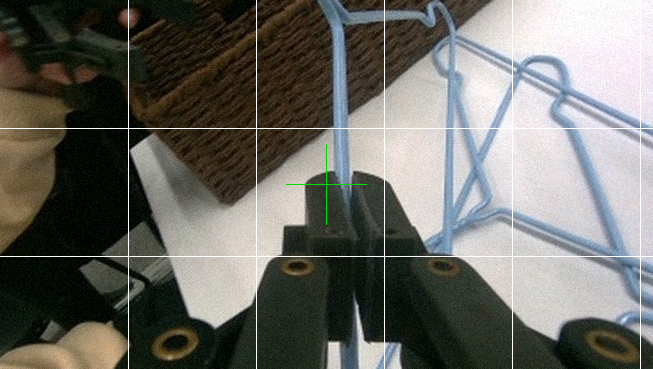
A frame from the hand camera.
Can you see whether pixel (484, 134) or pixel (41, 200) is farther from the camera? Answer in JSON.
{"answer": "pixel (41, 200)"}
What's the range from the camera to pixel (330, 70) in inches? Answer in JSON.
{"answer_in": 14.1}
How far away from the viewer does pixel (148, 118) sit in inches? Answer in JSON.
{"answer_in": 11.7}
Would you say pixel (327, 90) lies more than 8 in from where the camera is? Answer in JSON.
{"answer": true}
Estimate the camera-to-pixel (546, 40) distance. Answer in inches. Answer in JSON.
{"answer_in": 13.5}
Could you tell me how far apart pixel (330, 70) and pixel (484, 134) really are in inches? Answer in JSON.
{"answer_in": 5.7}
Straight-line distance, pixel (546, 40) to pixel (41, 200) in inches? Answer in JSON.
{"answer_in": 19.6}
